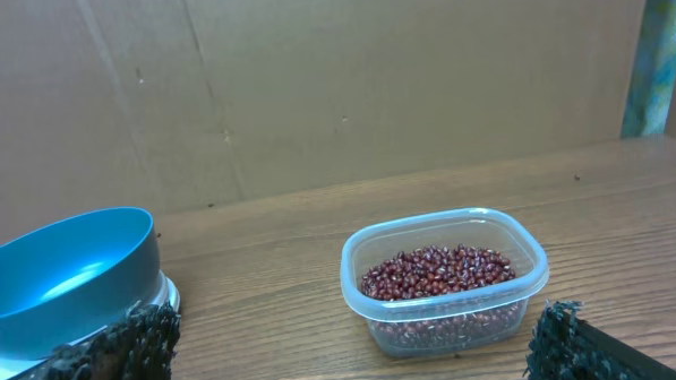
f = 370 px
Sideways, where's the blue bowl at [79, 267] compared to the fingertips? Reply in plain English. The horizontal offset in the image from the tool tip to the blue bowl is 12.1 in left.
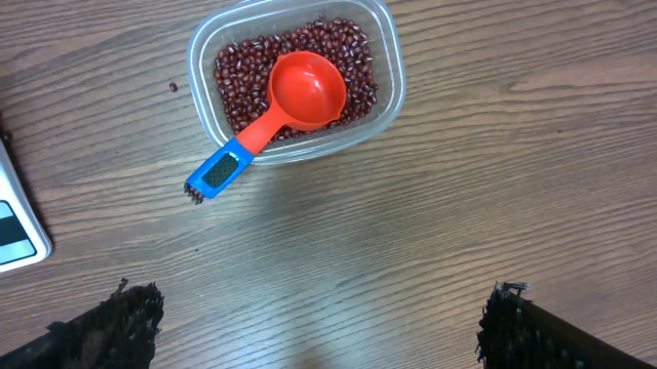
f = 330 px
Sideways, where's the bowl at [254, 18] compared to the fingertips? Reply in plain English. The horizontal offset in the image from the tool tip to the bowl is 2.1 in left.
